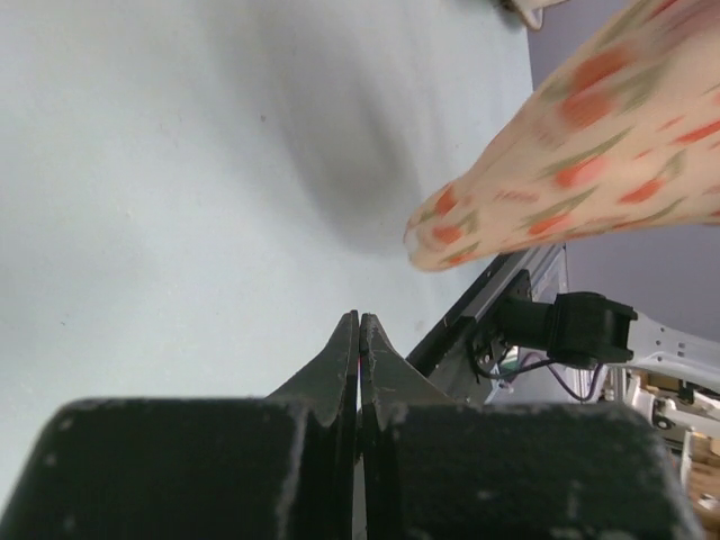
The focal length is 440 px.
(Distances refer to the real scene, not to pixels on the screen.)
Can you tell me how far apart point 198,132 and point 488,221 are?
0.170 m

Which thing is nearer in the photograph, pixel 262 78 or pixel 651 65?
pixel 651 65

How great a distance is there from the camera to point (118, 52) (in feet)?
0.699

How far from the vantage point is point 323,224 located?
12.97 inches

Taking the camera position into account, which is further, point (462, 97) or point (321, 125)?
point (462, 97)

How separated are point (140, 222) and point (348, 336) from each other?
15.9 centimetres

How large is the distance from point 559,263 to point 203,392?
0.710 m

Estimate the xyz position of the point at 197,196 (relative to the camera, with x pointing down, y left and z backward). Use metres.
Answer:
(-0.038, 0.094, -0.249)

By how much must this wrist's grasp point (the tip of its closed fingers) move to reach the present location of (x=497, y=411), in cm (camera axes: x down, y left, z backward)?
(-0.6, -1.2, 11.6)

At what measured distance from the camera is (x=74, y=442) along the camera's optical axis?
0.105 feet

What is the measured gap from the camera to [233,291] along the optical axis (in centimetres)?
27.0

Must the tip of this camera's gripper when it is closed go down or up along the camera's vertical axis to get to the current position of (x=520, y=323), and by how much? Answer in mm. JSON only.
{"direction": "down", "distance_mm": 58}

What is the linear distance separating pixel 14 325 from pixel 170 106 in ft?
0.427

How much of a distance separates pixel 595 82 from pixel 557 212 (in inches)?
2.58

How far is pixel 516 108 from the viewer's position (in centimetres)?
62.4

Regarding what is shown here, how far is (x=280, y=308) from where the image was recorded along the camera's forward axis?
0.300 metres

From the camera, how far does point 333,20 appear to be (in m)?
0.330

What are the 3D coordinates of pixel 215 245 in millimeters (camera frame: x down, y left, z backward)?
(-11, 88, -259)

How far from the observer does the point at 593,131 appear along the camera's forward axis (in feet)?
0.617

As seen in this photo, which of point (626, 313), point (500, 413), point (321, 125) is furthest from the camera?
point (626, 313)

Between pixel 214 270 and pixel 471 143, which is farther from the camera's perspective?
pixel 471 143

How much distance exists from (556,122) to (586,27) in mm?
602

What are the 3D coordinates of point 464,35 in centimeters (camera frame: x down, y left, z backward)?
(-25.5, -11.2, -49.0)

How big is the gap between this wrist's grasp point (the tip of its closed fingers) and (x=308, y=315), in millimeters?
177

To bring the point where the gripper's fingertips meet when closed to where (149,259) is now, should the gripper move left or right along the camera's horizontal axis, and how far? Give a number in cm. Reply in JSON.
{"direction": "left", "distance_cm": 11.0}

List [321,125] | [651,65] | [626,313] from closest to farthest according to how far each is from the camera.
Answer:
[651,65]
[321,125]
[626,313]

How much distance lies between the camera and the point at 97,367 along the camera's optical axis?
0.209m
